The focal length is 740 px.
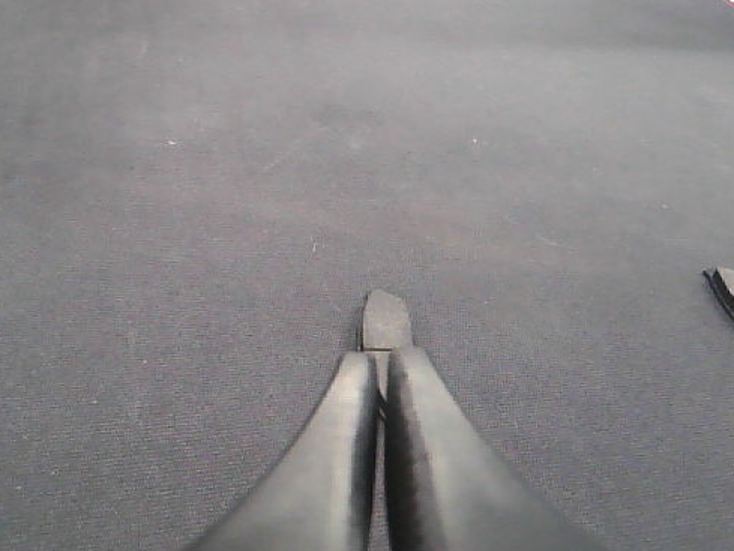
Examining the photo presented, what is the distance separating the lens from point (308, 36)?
2.468ft

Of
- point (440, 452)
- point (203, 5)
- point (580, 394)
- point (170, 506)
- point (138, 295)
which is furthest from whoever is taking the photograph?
point (203, 5)

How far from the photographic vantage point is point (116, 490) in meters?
0.340

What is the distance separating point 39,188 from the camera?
53.7 cm

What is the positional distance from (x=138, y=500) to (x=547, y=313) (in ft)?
1.003

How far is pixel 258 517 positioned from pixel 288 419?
351 mm

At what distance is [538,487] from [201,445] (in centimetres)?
18.0

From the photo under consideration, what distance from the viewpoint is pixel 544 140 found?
710 mm

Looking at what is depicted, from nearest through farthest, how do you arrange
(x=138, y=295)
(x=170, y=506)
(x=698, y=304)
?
(x=170, y=506)
(x=138, y=295)
(x=698, y=304)

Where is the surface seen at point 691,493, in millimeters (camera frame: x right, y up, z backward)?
(181, -121, -425)

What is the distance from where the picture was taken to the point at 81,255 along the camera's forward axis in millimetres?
491

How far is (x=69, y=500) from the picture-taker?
0.296 metres

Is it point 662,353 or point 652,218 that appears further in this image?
point 652,218

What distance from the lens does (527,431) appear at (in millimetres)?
438

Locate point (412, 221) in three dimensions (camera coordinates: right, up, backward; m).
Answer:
(0.035, 0.042, -0.577)

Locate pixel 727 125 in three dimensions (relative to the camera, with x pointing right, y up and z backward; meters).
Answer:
(0.377, 0.157, -0.764)

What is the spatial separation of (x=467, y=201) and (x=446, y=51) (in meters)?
0.245

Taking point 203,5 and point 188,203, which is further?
point 203,5

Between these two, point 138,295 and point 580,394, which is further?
point 580,394

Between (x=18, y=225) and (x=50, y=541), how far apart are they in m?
0.261

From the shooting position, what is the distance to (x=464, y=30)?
837 mm

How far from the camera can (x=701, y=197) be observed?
63.5cm

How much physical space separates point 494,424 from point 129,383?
0.668 ft
